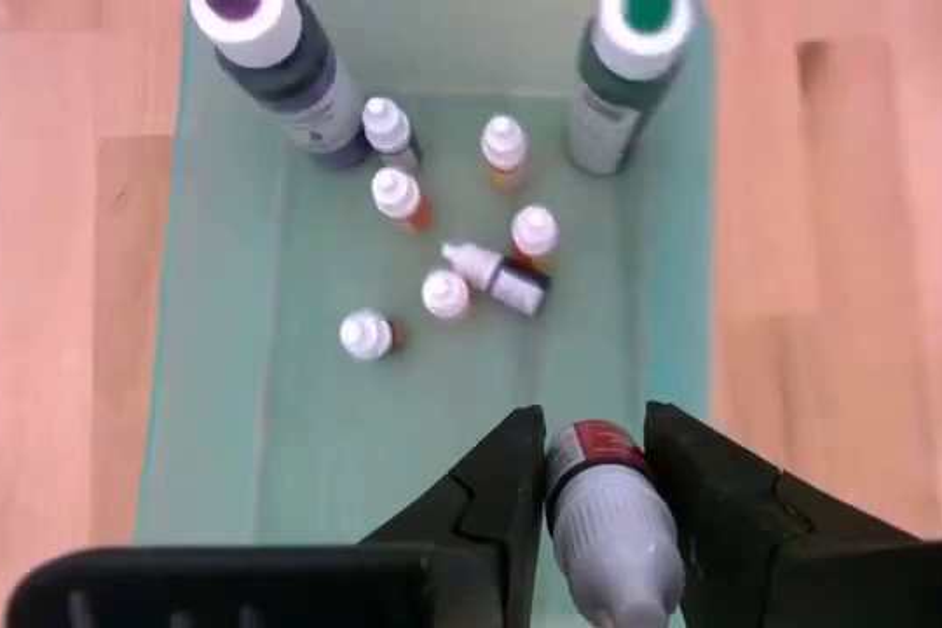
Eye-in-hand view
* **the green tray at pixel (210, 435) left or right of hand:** left
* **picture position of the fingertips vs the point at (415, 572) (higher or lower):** higher
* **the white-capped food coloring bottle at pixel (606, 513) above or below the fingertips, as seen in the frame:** below
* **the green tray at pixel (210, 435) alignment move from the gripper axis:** left: 15 cm, down: 8 cm
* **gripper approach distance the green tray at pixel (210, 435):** 12 cm
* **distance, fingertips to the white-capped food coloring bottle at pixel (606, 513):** 3 cm
